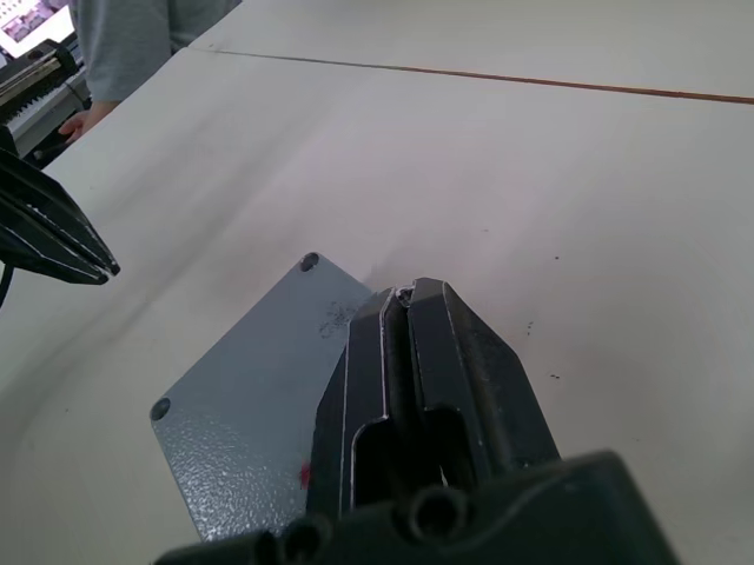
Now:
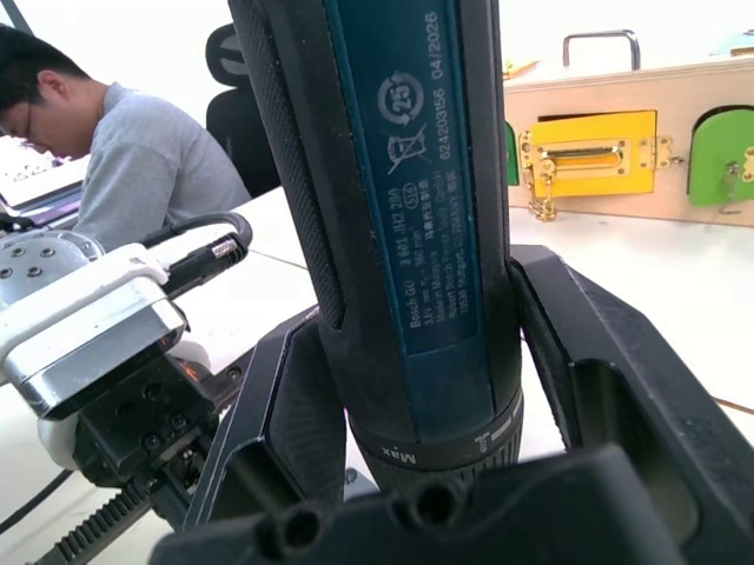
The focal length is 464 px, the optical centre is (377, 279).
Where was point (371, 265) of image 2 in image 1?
moved
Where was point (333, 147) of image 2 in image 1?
moved
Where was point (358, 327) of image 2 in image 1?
moved
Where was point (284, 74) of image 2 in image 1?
moved
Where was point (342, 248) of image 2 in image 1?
moved
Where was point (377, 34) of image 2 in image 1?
moved
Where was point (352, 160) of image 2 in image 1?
moved
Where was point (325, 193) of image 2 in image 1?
moved
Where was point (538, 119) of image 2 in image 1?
out of view
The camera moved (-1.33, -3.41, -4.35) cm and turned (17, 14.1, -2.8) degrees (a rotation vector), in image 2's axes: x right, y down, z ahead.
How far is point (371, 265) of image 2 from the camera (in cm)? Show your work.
Match in image 1: it moved, so can't triangulate
Depth ≈ 6.6 cm
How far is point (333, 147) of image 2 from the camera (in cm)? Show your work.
Match in image 1: it moved, so can't triangulate
Depth ≈ 6.0 cm
